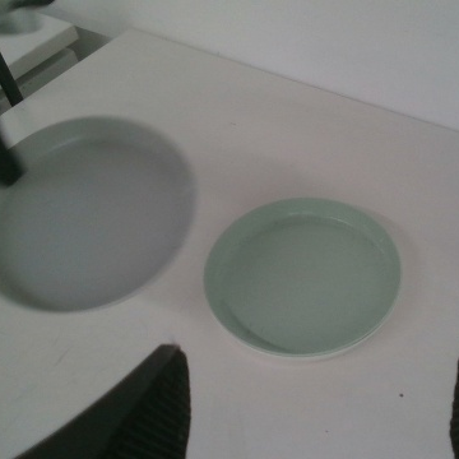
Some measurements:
[INFO] the pale mint green bowl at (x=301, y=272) ahead of fingertips along the tool axis: 408 mm
